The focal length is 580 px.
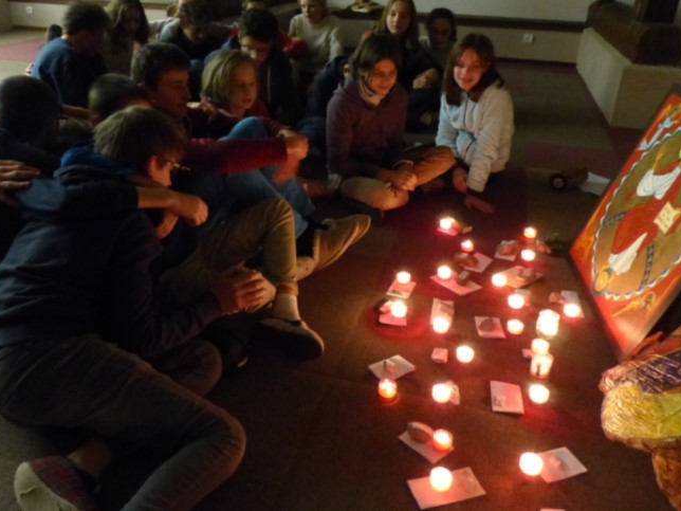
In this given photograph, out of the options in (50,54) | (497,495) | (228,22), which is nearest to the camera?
(497,495)

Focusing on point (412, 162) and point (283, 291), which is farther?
point (412, 162)

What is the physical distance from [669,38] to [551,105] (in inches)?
43.6

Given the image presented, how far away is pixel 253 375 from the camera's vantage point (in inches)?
81.4

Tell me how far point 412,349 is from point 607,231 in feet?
3.33

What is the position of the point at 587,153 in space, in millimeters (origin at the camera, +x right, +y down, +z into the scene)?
(1829, -752, 4296)

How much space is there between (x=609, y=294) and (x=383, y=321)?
35.2 inches

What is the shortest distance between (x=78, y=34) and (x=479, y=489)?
2890 mm

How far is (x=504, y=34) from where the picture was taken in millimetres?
7410

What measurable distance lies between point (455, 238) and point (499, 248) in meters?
0.26

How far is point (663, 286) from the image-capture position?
1.95 meters

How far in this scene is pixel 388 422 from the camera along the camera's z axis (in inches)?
73.6

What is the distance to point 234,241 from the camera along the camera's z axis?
2325 millimetres

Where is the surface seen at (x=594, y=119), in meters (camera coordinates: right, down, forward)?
(2.27, -1.22, 5.17)

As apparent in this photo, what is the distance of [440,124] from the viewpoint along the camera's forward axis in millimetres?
3706

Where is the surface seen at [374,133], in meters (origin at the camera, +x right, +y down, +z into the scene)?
(0.20, -0.70, 3.33)

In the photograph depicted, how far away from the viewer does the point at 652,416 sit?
1.32 metres

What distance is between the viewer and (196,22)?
3901mm

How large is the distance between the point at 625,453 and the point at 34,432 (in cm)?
183

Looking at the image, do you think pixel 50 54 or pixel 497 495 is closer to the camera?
pixel 497 495

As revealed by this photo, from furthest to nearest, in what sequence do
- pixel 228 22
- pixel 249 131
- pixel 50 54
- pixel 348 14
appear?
pixel 348 14 > pixel 228 22 > pixel 50 54 > pixel 249 131

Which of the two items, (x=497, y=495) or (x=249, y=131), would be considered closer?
(x=497, y=495)

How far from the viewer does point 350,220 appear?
2.77 metres
